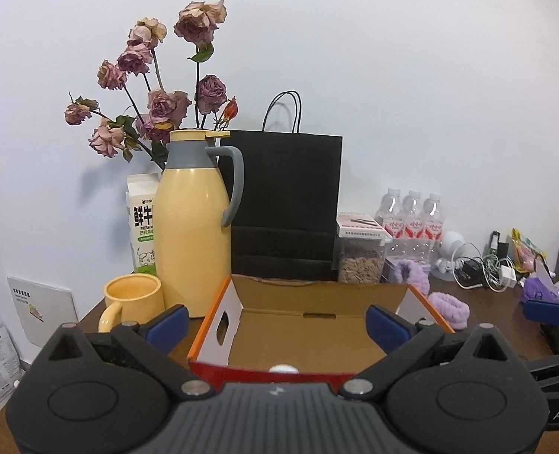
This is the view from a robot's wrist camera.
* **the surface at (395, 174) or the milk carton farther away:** The surface at (395, 174).
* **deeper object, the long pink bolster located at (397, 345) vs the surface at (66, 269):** No long pink bolster in view.
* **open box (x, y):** (309, 325)
